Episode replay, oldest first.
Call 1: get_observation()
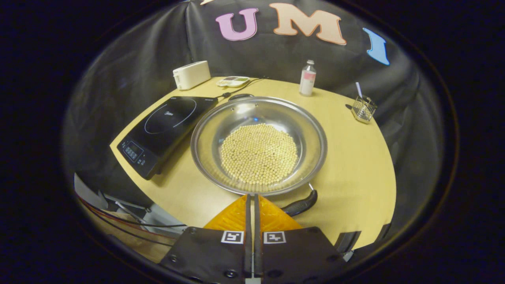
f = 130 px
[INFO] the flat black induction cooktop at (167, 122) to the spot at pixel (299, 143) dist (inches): 14.1
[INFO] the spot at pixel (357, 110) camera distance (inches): 14.5
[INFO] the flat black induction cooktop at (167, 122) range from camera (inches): 11.8
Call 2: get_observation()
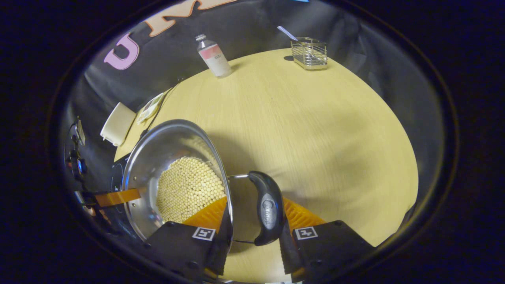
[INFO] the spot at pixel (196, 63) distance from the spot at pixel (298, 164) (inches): 23.7
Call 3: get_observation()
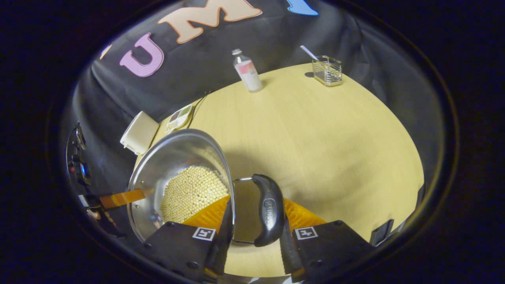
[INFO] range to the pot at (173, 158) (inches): 9.0
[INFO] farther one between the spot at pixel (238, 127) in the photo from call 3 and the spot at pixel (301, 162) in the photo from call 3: spot at pixel (238, 127) in the photo from call 3
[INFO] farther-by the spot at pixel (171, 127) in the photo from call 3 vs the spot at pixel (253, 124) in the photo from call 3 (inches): 5.7
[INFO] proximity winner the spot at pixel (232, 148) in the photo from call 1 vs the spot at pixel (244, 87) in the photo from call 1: spot at pixel (232, 148) in the photo from call 1
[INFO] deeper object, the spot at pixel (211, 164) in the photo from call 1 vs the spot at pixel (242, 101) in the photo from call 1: spot at pixel (242, 101) in the photo from call 1
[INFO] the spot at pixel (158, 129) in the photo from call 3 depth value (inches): 23.3
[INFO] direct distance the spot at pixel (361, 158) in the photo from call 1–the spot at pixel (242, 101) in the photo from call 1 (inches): 14.4
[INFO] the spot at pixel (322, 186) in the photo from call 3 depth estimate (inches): 7.5
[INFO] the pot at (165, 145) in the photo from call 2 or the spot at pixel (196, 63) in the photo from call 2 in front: pot at (165, 145) in the photo from call 2
